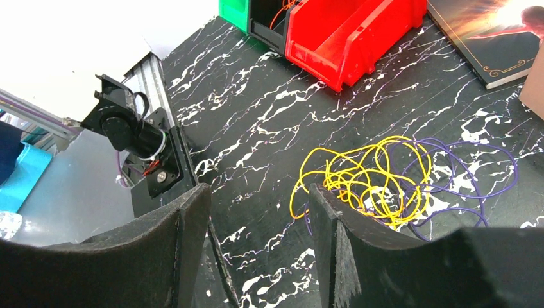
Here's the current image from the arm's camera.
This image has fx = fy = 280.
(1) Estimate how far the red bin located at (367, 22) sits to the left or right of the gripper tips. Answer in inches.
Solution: My estimate is 4.7in to the right.
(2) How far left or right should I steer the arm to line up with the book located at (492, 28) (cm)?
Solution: Close to 26.6cm to the right.
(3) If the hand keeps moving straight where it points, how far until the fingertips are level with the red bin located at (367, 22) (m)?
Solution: Looks like 0.236m.
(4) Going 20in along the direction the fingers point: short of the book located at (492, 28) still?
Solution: No.
